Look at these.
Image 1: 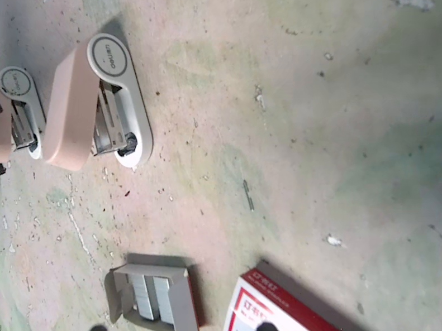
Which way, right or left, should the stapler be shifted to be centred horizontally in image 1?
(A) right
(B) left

A

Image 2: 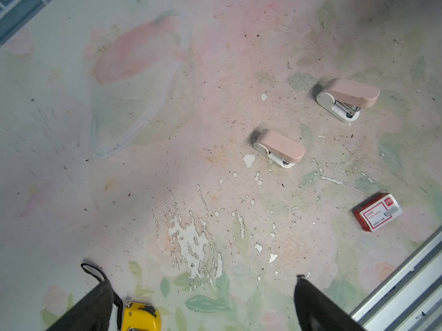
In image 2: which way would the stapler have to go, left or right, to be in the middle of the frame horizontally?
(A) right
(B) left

B

